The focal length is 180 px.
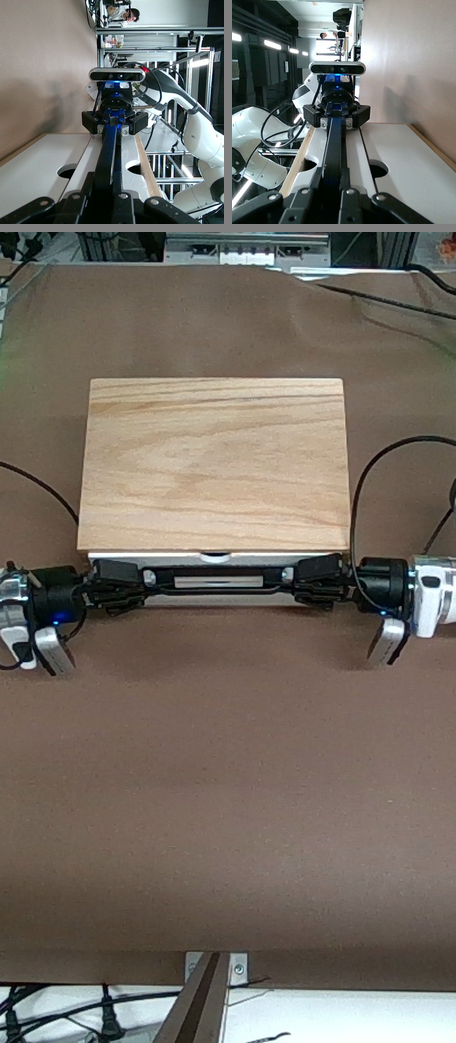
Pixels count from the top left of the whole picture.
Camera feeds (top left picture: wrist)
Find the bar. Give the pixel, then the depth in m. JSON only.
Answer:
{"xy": [109, 149], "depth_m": 0.180}

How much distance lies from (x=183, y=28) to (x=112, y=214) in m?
1.432

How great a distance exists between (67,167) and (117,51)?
1.825 meters

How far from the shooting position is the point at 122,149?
0.264 m

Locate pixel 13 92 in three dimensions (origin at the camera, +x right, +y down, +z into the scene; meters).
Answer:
(-0.157, -0.032, 0.290)

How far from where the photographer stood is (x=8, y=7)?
0.281 metres

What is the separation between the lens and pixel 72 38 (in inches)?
25.85

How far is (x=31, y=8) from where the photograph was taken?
1.156ft

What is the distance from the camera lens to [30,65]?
345 mm

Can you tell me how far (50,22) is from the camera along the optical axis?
0.443 m

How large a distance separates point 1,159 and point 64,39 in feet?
1.391

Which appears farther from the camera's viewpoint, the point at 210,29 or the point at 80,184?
the point at 210,29

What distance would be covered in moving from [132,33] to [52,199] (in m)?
1.352

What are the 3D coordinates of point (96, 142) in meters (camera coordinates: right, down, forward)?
(-0.026, 0.050, 0.299)

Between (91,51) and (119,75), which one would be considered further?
(91,51)

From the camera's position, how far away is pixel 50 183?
0.196m

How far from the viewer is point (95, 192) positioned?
134 mm

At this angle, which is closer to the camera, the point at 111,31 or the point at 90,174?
the point at 90,174
